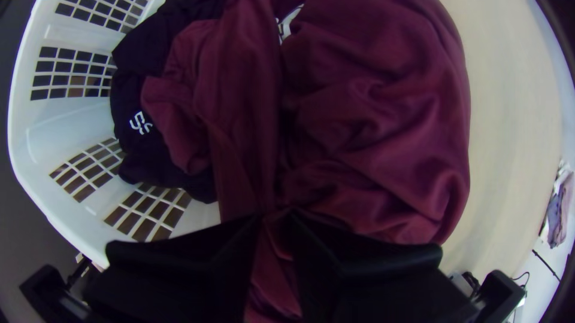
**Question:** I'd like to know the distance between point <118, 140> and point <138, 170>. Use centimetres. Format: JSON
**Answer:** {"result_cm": 12.5}

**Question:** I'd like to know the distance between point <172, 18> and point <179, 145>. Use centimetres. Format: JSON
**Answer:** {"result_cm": 21.9}

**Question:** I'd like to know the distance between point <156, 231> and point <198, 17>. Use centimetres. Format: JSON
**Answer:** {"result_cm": 31.3}

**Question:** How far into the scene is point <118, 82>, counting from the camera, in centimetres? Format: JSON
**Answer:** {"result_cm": 27.2}

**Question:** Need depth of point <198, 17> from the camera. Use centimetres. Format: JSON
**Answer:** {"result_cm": 24.9}

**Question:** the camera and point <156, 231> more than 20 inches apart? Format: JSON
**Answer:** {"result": false}

